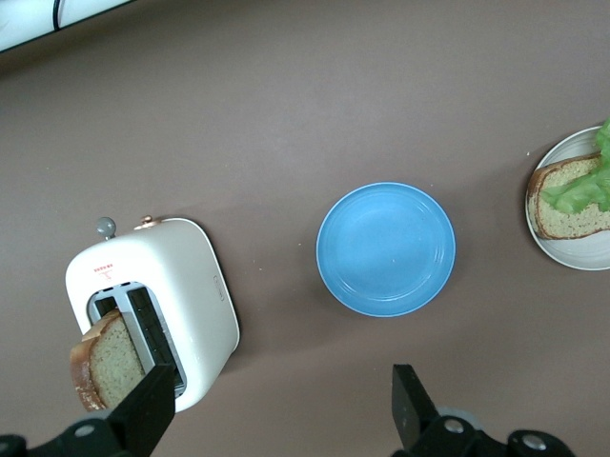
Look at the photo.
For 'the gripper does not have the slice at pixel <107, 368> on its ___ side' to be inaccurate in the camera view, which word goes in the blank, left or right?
left
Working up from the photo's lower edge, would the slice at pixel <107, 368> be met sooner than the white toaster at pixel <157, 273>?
yes
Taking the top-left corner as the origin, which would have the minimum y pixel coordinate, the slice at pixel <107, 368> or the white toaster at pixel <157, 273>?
the white toaster
